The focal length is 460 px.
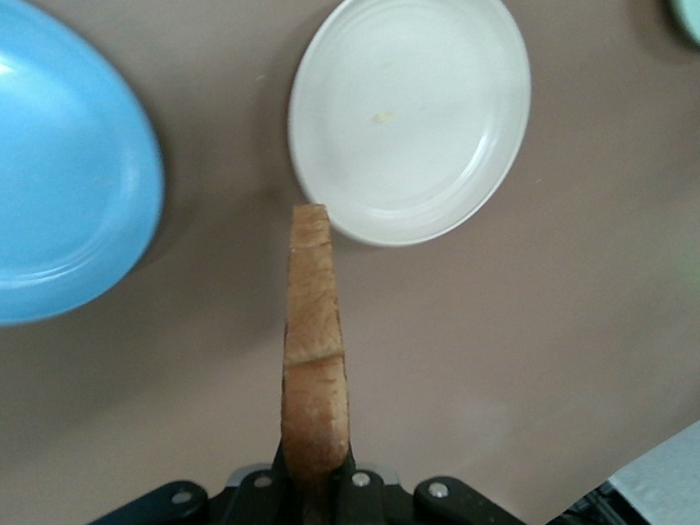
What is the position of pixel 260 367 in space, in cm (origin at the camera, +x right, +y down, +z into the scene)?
(-8.3, 9.8, 42.0)

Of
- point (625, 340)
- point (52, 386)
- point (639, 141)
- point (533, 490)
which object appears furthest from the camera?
point (533, 490)

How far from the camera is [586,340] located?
584 millimetres

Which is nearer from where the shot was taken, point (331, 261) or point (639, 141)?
point (331, 261)

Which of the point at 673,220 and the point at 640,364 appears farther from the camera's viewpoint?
the point at 640,364

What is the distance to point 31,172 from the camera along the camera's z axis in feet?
0.93

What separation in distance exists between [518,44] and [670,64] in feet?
0.64

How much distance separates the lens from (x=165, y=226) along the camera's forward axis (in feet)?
1.10

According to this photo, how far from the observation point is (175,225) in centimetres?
33.8

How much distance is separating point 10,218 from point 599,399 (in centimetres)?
72.5

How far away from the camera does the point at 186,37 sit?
11.48 inches

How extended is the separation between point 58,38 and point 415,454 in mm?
532

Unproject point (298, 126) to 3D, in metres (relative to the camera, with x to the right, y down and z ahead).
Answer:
(-0.037, -0.098, 0.330)

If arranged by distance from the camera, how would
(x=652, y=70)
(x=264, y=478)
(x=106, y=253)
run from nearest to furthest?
(x=264, y=478) < (x=106, y=253) < (x=652, y=70)

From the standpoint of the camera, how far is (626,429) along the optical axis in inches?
28.59

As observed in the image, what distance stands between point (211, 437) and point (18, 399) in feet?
0.54

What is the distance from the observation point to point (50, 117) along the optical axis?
10.82 inches

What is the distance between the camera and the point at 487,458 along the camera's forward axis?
0.62 meters

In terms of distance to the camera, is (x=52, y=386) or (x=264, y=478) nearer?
(x=264, y=478)

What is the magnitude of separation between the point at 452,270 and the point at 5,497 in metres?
0.45

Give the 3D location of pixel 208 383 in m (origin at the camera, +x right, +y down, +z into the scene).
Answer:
(-0.127, 0.109, 0.407)

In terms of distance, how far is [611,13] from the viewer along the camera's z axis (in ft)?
1.29

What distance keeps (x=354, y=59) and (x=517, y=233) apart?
0.24 metres
